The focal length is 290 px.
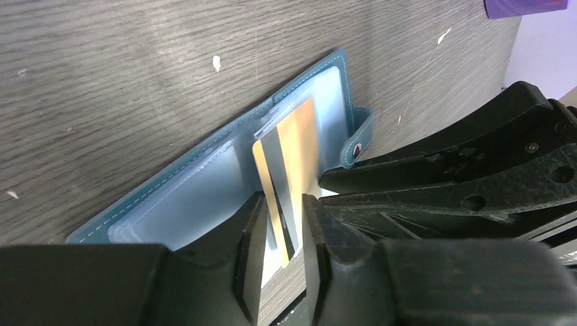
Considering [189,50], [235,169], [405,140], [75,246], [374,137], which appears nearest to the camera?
[75,246]

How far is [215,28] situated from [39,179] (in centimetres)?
8.0

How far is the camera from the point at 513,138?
0.493 ft

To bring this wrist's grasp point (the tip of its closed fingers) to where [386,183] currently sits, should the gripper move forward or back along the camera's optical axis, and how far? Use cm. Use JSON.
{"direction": "forward", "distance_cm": 2.9}

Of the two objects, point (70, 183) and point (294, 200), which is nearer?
point (70, 183)

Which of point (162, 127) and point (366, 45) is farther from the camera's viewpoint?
point (366, 45)

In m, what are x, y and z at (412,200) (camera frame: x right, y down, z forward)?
(0.062, 0.019, 0.147)

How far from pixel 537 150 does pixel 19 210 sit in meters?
0.211

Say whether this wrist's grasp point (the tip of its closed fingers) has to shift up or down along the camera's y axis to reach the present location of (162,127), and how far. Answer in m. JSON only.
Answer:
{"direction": "up", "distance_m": 0.032}

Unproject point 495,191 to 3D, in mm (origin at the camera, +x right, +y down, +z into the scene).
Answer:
(91, 12, 128)

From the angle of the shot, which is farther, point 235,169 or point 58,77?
point 235,169

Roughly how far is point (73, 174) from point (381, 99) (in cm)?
19.8

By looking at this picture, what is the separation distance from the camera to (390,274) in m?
0.036

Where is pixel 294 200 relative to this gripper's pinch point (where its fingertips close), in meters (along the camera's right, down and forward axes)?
(0.007, 0.003, 0.022)

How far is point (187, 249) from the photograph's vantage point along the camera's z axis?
0.079 meters

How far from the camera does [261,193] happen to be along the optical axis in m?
0.148

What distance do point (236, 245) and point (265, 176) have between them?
6.9 centimetres

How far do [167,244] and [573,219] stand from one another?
17.1 centimetres

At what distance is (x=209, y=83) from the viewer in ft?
0.397

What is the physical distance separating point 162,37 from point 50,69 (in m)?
0.035

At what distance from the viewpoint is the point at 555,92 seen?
0.487m

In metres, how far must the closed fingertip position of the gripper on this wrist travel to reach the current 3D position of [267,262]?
0.050

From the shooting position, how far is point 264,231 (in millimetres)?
146

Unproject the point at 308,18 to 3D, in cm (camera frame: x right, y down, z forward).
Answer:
(1.0, -7.3, 14.7)

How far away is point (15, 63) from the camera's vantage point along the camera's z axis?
79 millimetres

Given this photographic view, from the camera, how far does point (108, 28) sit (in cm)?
9.1

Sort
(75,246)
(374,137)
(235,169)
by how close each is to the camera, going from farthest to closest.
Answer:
(374,137) > (235,169) > (75,246)
